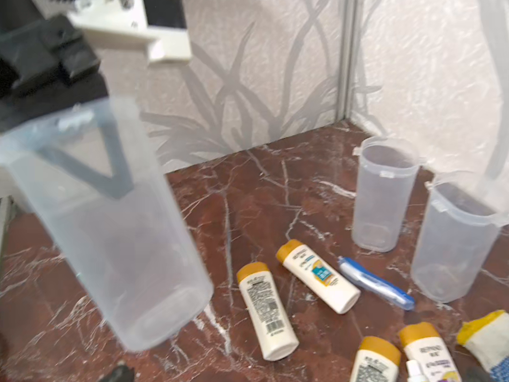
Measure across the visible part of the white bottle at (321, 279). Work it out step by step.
Real span ≈ 12.0 cm
Edge pixels: (283, 246), (352, 305)
Span in the image = √((352 - 283)² + (305 - 246)²) = 91 px
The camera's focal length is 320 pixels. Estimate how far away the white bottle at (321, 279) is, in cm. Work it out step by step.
Depth = focal length · real span / span in the image = 320 · 12.0 / 91 = 42.2 cm
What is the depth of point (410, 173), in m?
0.39
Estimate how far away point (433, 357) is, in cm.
33.3
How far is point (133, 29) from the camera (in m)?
0.23
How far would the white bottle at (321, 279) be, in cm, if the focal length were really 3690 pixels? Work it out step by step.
Depth = focal length · real span / span in the image = 3690 · 12.0 / 91 = 486.6 cm
